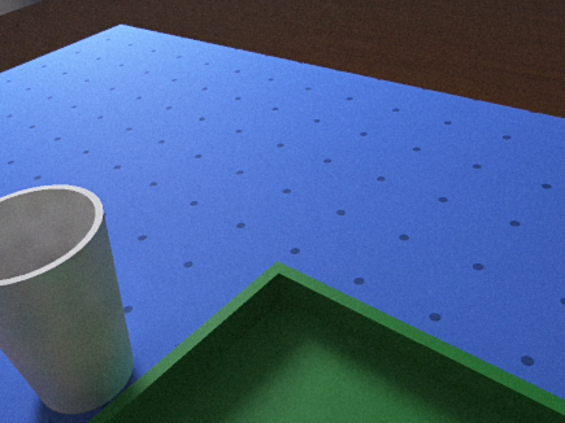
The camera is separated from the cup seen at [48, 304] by 216 millimetres.
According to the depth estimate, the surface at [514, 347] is 268 millimetres from the camera.
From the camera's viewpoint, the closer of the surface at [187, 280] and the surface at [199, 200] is the surface at [187, 280].
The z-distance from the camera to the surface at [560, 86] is 2370 millimetres.
